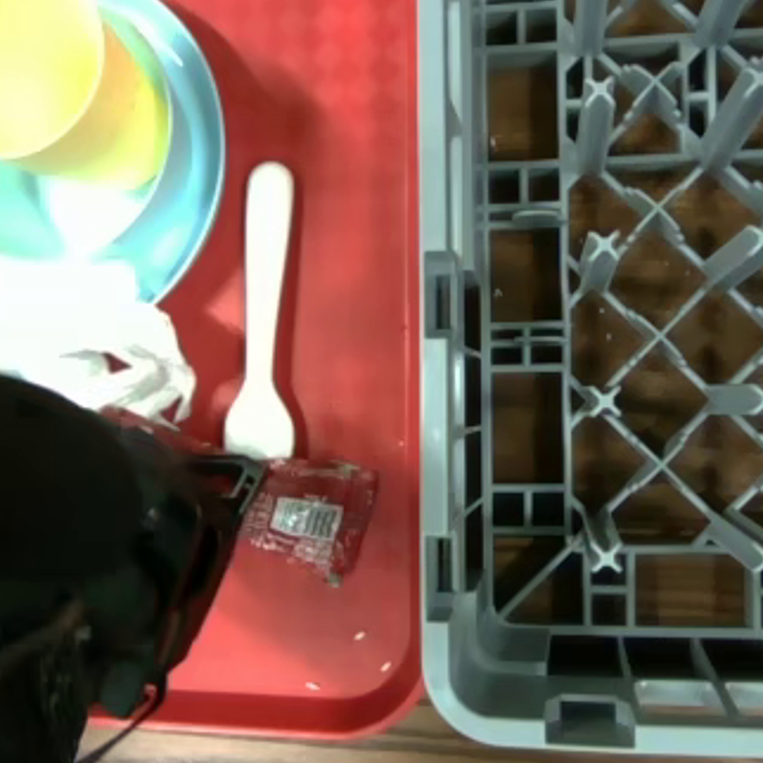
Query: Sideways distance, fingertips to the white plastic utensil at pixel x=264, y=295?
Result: 9.0 centimetres to the left
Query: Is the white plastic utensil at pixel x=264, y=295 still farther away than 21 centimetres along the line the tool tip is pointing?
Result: yep
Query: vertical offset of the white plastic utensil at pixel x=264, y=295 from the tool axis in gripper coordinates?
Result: 4.1 centimetres down
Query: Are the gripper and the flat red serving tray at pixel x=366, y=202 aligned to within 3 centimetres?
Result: nope
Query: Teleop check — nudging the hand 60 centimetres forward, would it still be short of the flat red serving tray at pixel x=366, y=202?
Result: nope
